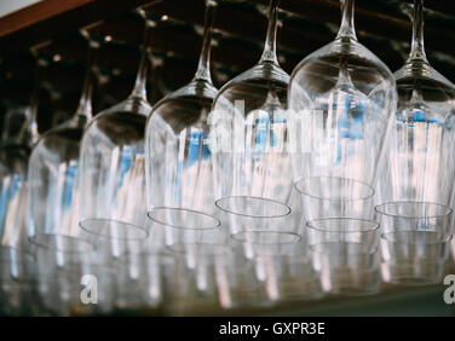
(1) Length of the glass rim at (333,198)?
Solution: Around 2.6 in
